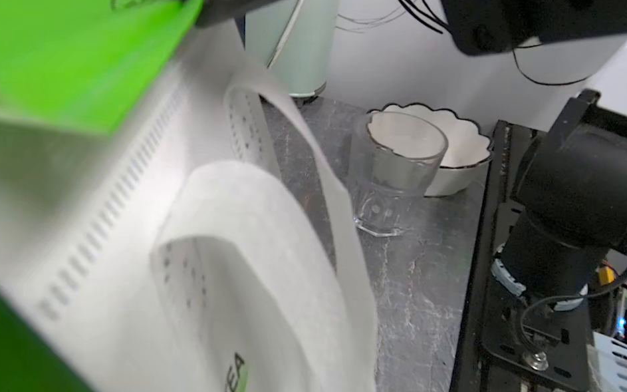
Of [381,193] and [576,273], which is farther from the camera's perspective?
[381,193]

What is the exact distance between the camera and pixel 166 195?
0.076m

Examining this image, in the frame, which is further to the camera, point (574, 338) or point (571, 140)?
point (574, 338)

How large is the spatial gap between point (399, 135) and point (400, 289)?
0.136 meters

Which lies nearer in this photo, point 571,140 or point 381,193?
point 571,140

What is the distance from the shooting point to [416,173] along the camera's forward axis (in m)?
0.426

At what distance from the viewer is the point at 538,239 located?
378 millimetres

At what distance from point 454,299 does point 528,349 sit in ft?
0.206

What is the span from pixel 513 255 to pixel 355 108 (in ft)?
1.071

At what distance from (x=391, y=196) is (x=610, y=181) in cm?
16.5

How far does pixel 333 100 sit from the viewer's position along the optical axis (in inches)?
26.73

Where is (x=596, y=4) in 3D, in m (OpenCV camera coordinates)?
(0.064, -0.042, 0.119)

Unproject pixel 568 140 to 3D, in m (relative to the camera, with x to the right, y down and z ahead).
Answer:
(0.165, -0.035, 0.335)

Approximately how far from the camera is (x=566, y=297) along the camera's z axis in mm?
391

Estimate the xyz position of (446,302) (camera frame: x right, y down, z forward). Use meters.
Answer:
(0.107, 0.084, 0.404)

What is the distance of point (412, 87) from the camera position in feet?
2.300

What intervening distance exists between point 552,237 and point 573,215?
33mm

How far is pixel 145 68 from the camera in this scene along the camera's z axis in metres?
0.066

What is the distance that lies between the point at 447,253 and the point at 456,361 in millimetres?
109

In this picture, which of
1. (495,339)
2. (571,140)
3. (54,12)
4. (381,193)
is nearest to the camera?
(54,12)

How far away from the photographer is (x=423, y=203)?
1.657ft

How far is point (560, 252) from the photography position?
37.1cm

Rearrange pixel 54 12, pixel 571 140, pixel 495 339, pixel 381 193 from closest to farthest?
pixel 54 12 < pixel 571 140 < pixel 495 339 < pixel 381 193
